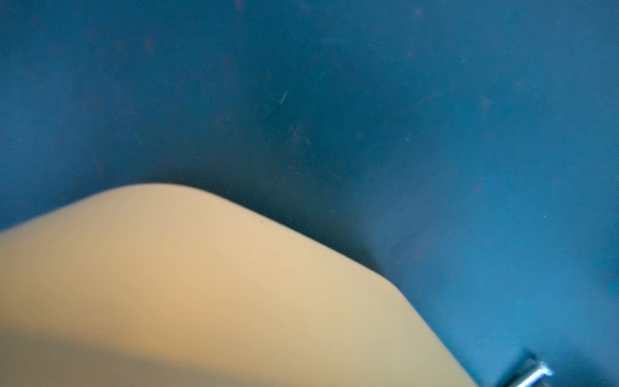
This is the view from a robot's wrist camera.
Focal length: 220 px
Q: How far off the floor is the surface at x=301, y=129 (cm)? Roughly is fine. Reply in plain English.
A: It's 0 centimeters up.
